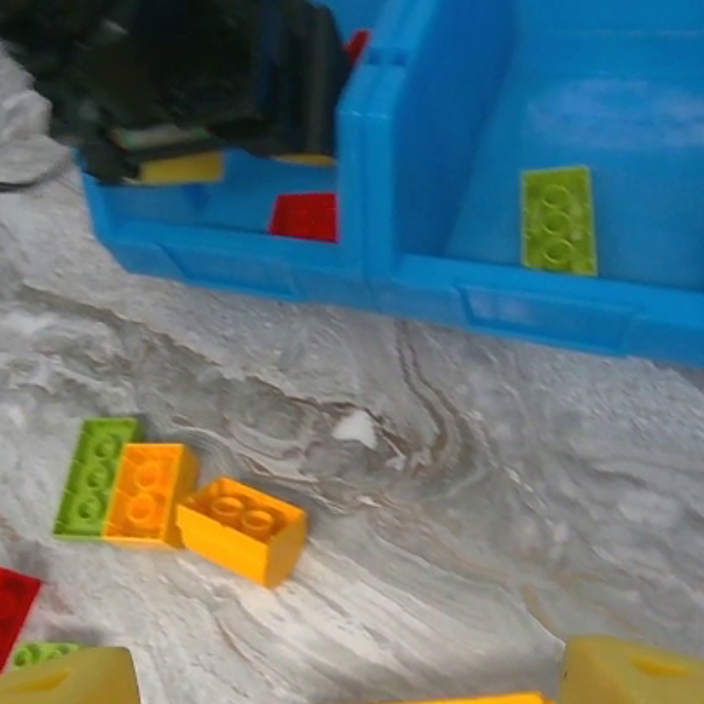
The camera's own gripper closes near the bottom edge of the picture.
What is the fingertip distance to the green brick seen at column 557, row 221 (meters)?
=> 0.279
